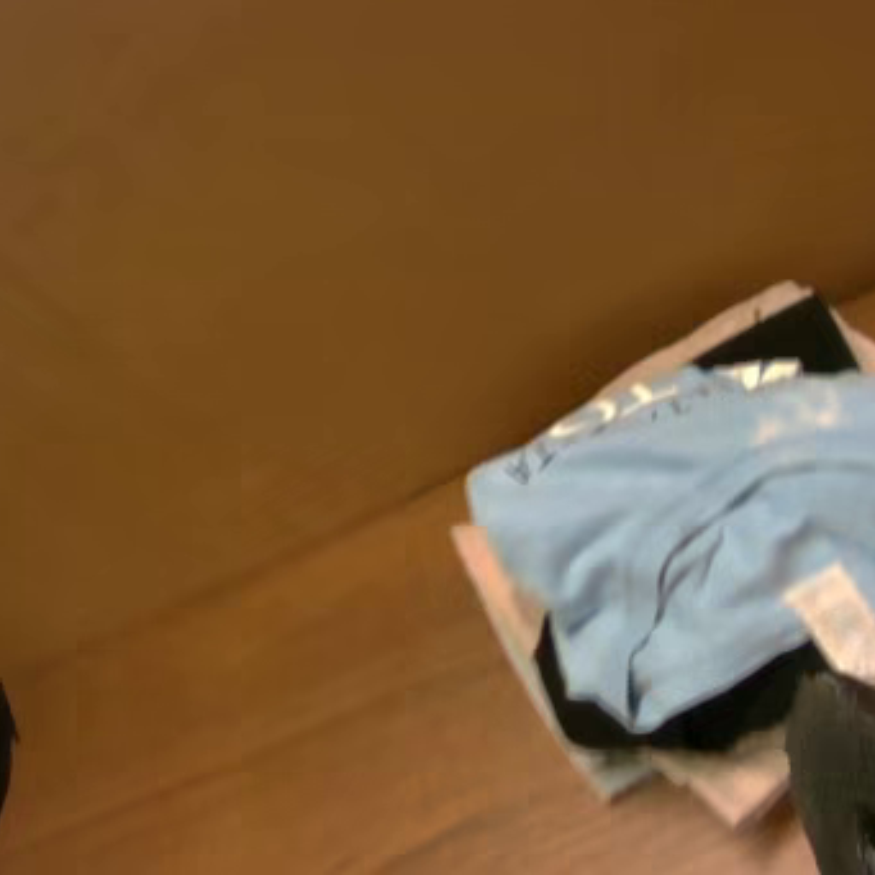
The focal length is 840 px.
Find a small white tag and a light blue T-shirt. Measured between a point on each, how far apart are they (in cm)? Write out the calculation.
Small white tag: at (853, 640), depth ≈ 36.8 cm
Light blue T-shirt: at (709, 486), depth ≈ 39.1 cm
Difference across the image ≈ 8.7 cm
Depth difference = 39.1 - 36.8 = 2.3 cm
Distance = √(difference across the image² + depth difference²) = √(8.7² + 2.3²) = 9.0 cm
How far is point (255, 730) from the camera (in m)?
0.64
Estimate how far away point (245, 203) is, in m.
0.46
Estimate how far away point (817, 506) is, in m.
0.37
